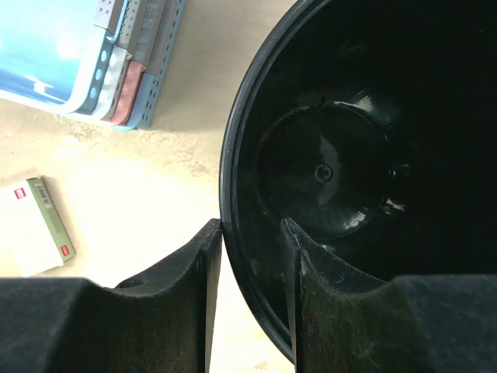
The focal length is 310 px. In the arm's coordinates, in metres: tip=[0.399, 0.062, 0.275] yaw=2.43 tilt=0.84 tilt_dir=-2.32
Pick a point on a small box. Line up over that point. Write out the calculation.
Small box: at (33, 233)
Spot straight below the gripper: (246, 192)
Offset right in the image ≈ -0.263 m
Offset up in the image ≈ -0.046 m
Image right, in the arm's axes = (cos(yaw), sin(yaw)) = (cos(2.43), sin(2.43)) = (-0.757, 0.653)
Image up, in the arm's axes = (-sin(yaw), cos(yaw)) = (-0.653, -0.757)
Move = offset right × image right + offset up × image up = -0.263 × (-0.757, 0.653) + (-0.046) × (-0.653, -0.757) = (0.229, -0.137) m
Target = tip + move = (0.399, 0.062) + (0.229, -0.137) = (0.628, -0.075) m
Length of the move = √(0.229² + (-0.137)²) = 0.267 m
Lined up before moving (within 0.02 m)? 0.267 ≥ 0.02, so no
